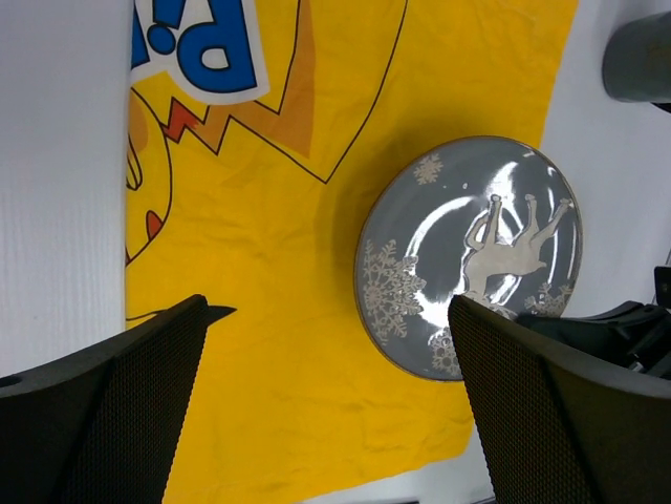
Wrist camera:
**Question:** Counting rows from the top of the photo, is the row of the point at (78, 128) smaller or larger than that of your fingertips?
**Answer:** smaller

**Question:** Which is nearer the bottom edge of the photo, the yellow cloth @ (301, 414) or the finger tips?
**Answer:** the yellow cloth @ (301, 414)

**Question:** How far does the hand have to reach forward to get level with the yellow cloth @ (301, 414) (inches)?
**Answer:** 2.0

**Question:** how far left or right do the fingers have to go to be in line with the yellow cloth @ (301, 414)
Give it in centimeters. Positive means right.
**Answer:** -3.0

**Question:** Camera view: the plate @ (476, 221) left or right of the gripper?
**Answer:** right

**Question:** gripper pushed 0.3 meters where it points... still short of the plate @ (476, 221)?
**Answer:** no

